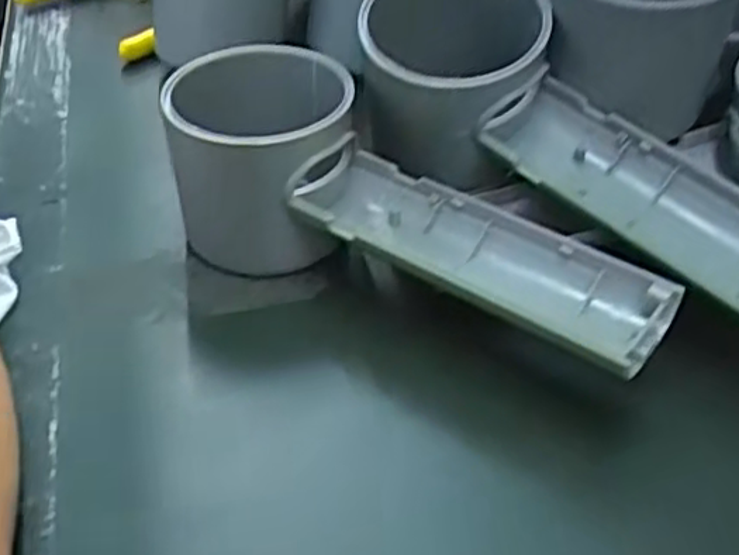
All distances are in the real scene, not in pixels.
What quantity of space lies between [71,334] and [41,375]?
1.6 centimetres

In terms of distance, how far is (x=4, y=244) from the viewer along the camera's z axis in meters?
0.258

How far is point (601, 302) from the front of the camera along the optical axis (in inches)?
8.97

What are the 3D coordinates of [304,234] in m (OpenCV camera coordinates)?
(-0.020, -0.013, 0.260)

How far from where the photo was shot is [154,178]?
30.9 cm

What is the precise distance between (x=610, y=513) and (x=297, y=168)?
0.454ft

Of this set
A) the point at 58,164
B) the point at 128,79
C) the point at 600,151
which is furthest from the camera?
the point at 128,79

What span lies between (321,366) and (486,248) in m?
0.061

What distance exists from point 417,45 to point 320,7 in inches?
3.50

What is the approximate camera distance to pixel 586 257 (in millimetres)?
233

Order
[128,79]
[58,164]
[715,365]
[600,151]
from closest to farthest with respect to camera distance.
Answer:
[715,365]
[600,151]
[58,164]
[128,79]

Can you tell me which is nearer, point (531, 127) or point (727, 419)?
point (727, 419)

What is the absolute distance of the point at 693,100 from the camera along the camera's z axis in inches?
10.60

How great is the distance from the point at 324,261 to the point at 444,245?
42mm

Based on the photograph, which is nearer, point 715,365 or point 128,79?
point 715,365

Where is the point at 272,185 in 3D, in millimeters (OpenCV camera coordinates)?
(-28, -27, 248)

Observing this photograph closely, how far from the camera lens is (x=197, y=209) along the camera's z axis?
264 mm

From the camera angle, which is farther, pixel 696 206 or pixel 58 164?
pixel 58 164

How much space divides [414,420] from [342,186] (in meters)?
0.075

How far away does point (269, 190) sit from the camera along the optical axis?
25.0 centimetres

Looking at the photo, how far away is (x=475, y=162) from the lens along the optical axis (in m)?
0.266

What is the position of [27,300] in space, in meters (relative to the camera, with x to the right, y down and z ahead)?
(-0.105, 0.007, 0.260)

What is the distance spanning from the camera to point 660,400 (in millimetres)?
245
